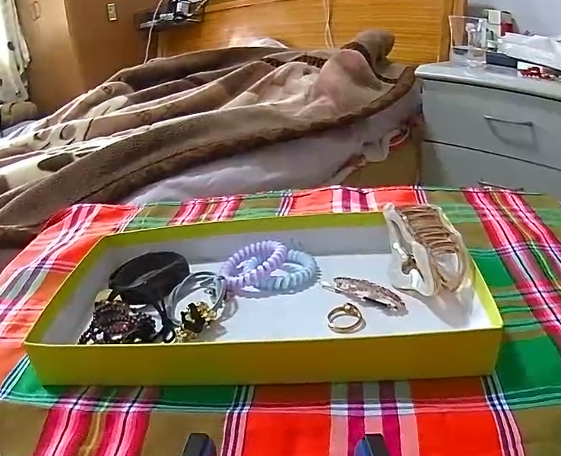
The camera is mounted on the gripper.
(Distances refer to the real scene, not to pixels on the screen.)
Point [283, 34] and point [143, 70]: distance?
The distance is about 0.513 m.
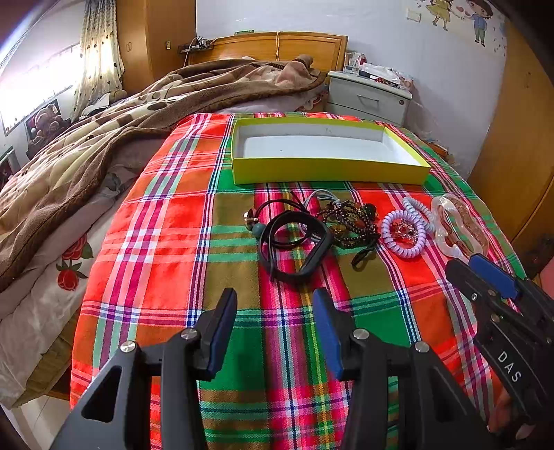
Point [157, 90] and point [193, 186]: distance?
The distance is about 1.223 m.
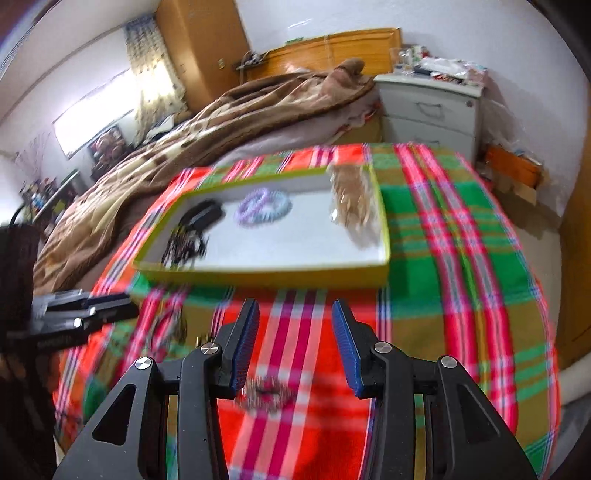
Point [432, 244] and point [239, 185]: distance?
The distance is about 0.247 m.
